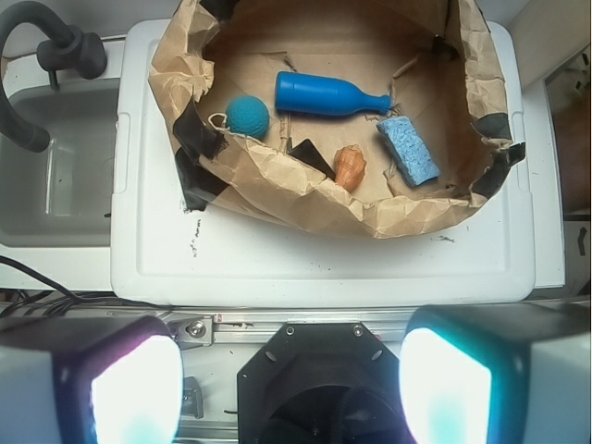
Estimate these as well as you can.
[INFO] sponge (x, y): (407,151)
[INFO] the surface at (361,116) ↔ the bottle at pixel (328,94) distance (mm): 45
[INFO] pixel of the shell: (349,167)
